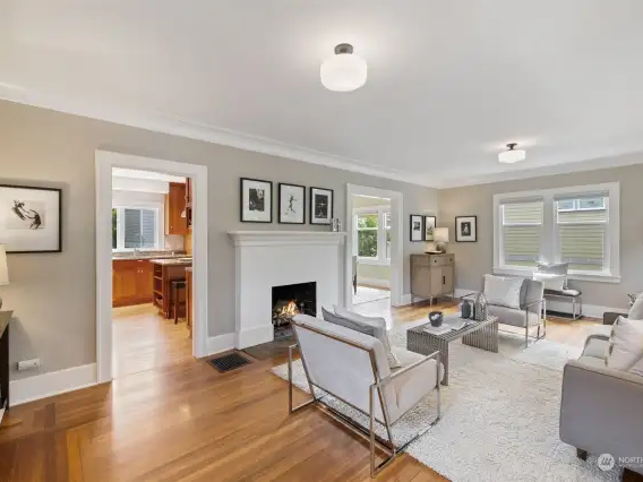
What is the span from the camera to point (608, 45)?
82.8 inches

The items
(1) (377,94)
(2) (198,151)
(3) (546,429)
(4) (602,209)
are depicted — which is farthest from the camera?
(4) (602,209)

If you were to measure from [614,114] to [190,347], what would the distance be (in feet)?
17.0

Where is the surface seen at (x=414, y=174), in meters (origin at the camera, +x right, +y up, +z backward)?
(1.77, 1.26, -6.35)

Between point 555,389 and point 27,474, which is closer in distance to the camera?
point 27,474

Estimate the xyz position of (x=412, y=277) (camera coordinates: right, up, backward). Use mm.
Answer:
(1790, -722, -6579)

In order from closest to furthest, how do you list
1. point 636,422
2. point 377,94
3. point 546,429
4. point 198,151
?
point 636,422, point 546,429, point 377,94, point 198,151

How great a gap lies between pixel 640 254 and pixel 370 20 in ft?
18.2

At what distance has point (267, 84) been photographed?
2626 millimetres

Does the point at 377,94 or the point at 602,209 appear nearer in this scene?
the point at 377,94

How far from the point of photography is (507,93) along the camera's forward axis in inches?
111

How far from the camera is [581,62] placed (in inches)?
91.1

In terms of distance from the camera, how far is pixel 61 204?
2.84 meters

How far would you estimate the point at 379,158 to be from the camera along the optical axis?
16.8 feet

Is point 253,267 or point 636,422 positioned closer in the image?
point 636,422

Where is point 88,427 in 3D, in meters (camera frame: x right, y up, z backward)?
(-1.65, -1.32, -2.36)

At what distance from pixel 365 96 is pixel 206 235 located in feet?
7.21

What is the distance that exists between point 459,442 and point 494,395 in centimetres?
85

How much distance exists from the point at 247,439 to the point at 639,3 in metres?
3.35

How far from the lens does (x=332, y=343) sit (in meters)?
2.08

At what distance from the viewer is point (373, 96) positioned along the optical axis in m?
2.90

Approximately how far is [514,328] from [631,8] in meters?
4.01

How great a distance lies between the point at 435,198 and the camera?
724cm
